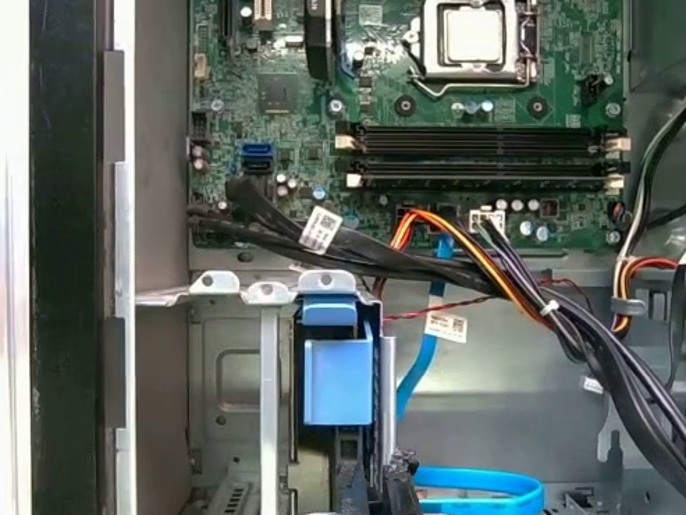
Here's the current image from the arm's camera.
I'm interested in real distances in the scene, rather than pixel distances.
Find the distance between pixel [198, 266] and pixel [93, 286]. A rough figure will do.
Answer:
6in
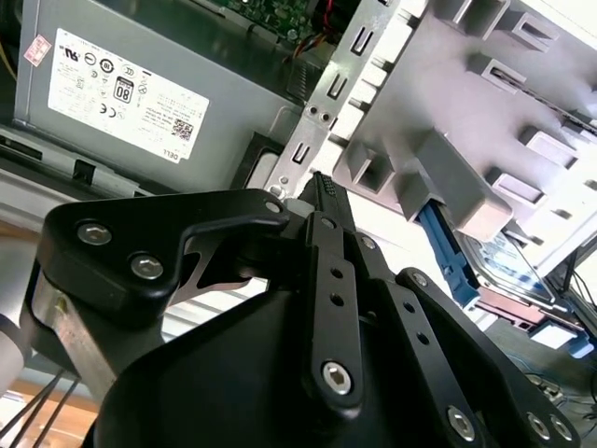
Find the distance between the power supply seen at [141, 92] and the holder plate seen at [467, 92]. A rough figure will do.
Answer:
11in
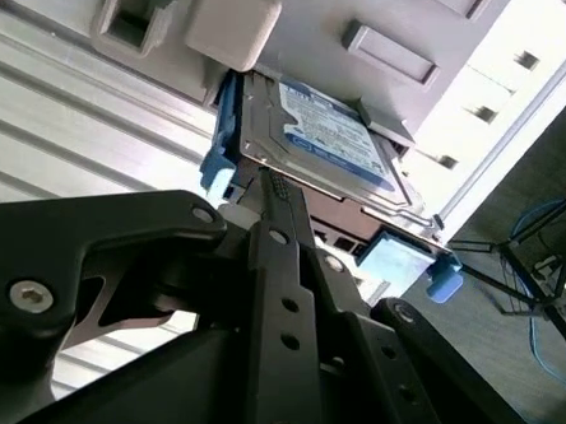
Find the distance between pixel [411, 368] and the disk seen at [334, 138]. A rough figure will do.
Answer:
7in
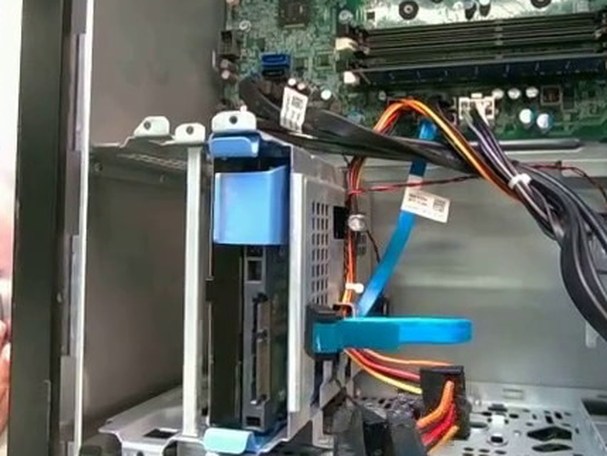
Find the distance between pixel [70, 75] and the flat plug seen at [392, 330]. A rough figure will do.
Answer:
6in
